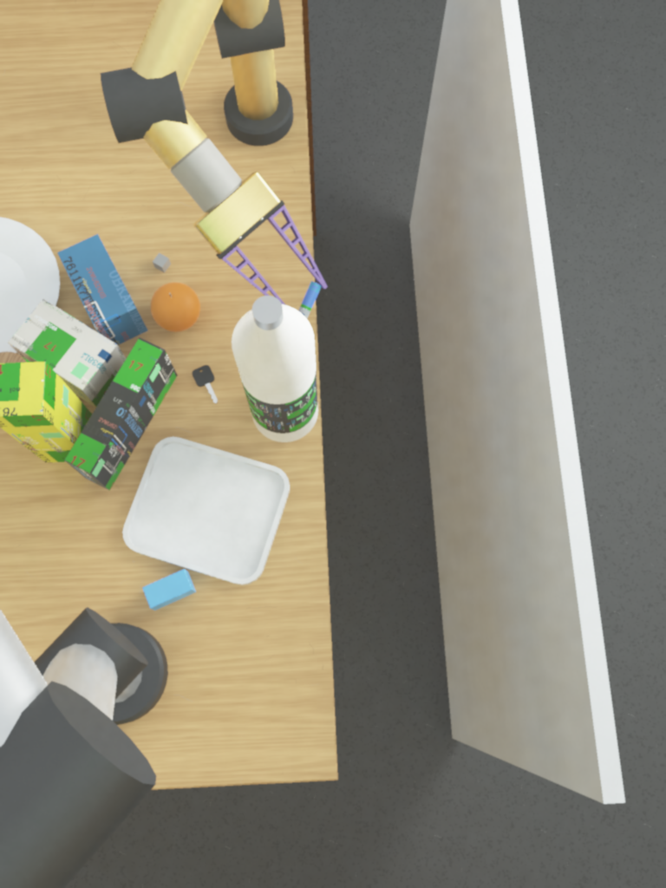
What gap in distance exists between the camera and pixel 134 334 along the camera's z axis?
113.7cm

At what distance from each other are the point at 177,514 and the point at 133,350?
21.5 cm

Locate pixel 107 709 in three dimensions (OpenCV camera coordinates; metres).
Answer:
(-0.174, 0.205, 0.646)

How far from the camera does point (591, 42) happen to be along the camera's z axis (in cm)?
225.4

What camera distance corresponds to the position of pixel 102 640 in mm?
837

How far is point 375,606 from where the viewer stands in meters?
1.838

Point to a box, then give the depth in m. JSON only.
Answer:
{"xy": [102, 290], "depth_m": 1.084}

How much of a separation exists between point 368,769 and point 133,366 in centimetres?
109.8

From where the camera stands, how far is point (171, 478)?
1087 millimetres

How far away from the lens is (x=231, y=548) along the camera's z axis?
3.481 feet

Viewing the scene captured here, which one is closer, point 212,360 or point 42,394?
point 42,394

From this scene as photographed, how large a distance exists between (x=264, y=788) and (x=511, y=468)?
1.008 metres

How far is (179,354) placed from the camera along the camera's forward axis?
113.8 cm

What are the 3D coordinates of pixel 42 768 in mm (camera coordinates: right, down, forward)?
(-159, 179, 460)

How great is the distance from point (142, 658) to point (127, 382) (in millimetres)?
338

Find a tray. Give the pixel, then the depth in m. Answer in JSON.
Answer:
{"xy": [207, 510], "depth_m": 1.075}

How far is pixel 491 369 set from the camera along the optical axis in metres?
1.190

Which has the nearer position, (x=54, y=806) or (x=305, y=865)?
(x=54, y=806)

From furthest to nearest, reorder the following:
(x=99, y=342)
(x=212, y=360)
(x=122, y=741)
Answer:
1. (x=212, y=360)
2. (x=99, y=342)
3. (x=122, y=741)
